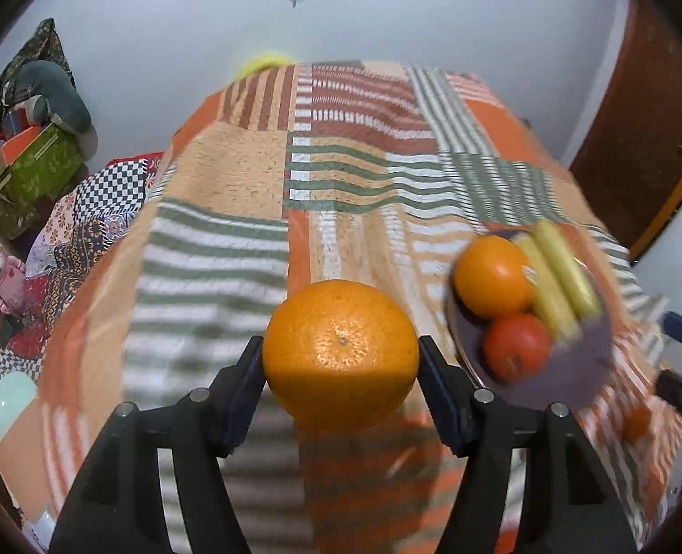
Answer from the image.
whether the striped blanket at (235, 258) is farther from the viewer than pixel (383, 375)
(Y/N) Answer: Y
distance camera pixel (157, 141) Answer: 95.3 cm
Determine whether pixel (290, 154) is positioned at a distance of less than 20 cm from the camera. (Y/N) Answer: N
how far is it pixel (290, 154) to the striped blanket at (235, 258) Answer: 13.9 cm
